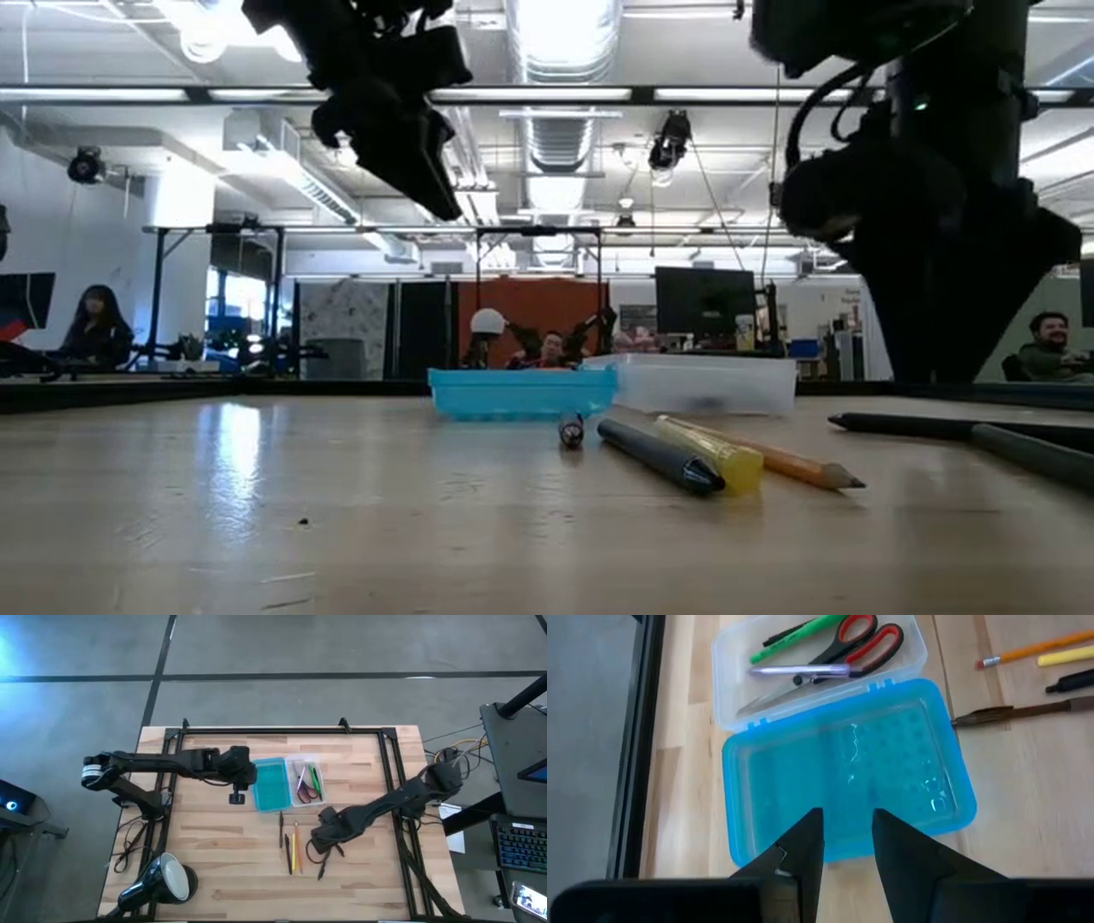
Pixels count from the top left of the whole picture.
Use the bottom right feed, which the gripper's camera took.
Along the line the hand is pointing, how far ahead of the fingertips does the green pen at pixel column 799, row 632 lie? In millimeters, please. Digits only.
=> 258
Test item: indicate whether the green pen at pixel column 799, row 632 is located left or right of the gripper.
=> left
